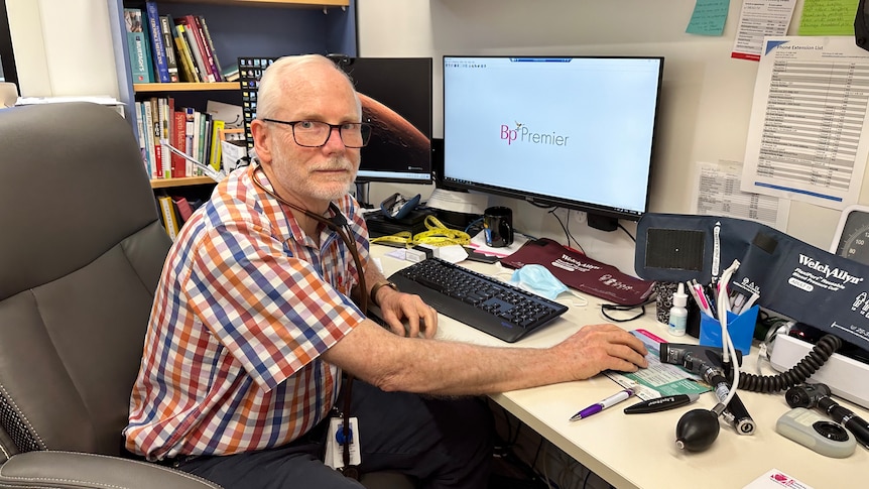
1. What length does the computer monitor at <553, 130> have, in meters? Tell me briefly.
I'd guess 0.46 m.
